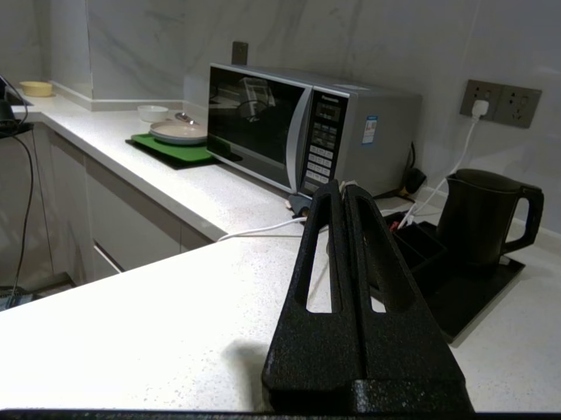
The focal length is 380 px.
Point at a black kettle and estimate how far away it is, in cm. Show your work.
Pixel: (486, 193)
Endpoints: (443, 211), (537, 230)
Size in pixels = √((537 - 443)² + (230 - 211)²) = 96 px
True size ≈ 18.2 cm
Distance = focal length · true size / size in pixels = 380 · 18.2 / 96 = 72.0 cm
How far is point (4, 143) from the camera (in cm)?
138.1
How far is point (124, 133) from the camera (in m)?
1.294
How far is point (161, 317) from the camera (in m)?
0.522
